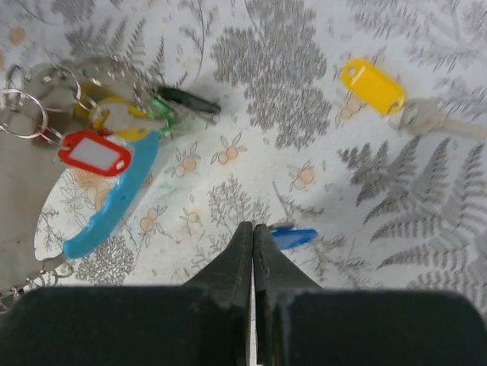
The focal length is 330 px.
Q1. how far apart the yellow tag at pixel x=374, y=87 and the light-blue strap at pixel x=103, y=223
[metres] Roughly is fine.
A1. Looks like 0.21 metres.

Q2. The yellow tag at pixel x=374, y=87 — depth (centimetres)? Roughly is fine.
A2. It's 22 centimetres away.

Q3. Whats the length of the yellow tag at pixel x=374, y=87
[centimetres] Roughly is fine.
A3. About 5 centimetres, I think.

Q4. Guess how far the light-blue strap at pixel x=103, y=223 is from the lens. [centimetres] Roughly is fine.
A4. Depth: 24 centimetres.

